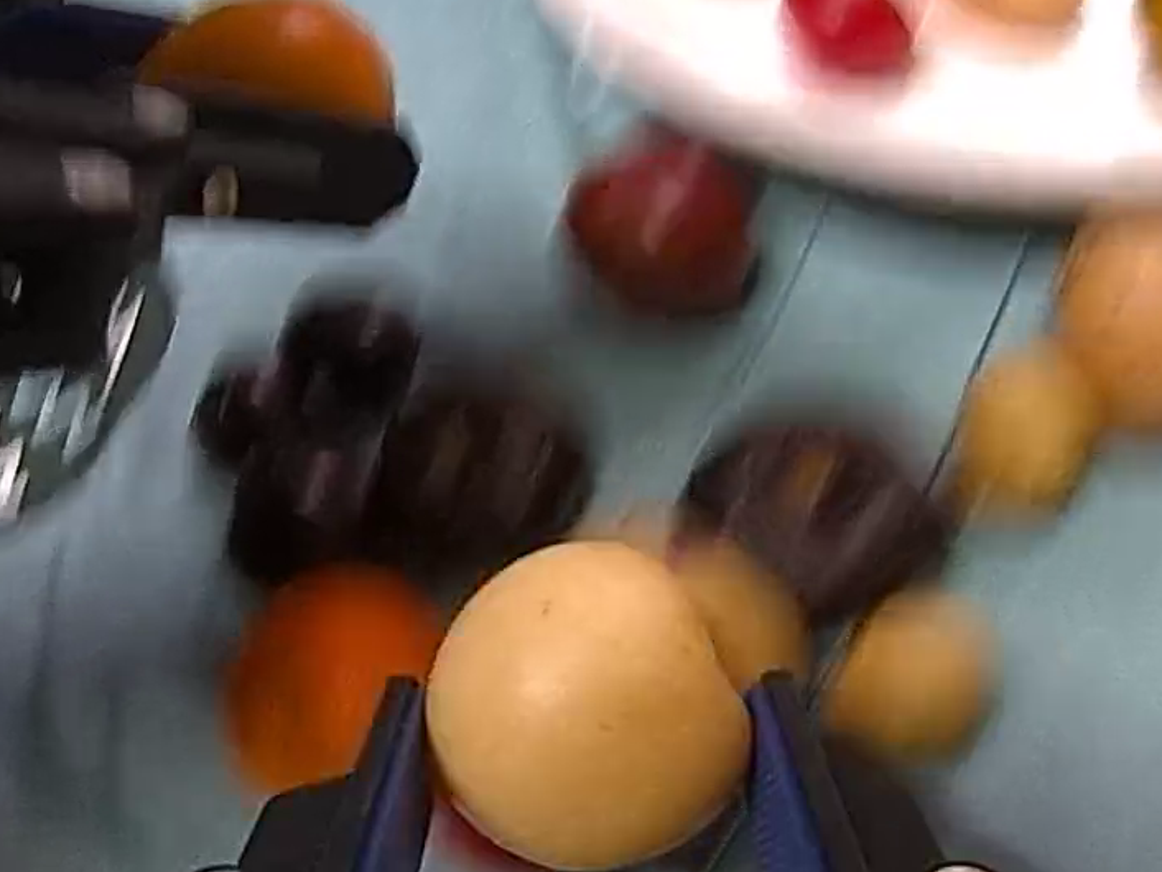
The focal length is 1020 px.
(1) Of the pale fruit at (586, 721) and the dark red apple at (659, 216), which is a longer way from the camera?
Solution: the dark red apple
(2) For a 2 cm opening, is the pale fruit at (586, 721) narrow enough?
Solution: no
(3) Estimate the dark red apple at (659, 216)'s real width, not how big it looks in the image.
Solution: 3.8 cm
